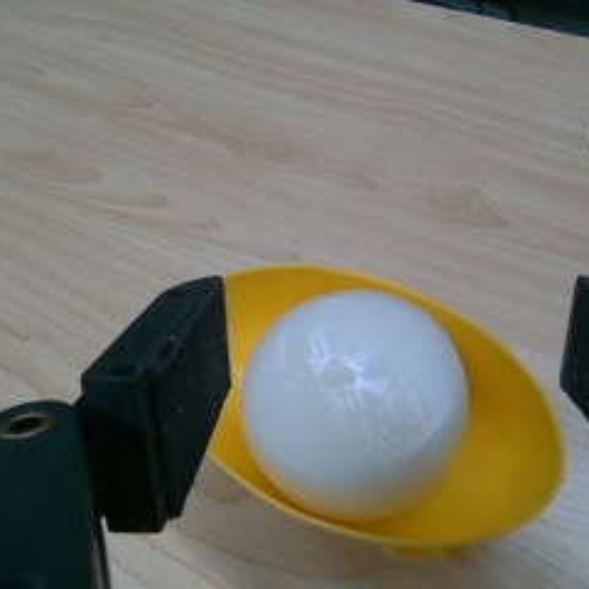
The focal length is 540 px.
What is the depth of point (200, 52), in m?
0.367
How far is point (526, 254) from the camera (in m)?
0.247
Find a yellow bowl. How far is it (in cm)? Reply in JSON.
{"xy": [496, 489], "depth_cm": 15.0}
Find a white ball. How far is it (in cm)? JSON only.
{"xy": [354, 403], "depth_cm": 14.2}
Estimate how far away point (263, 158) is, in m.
0.299
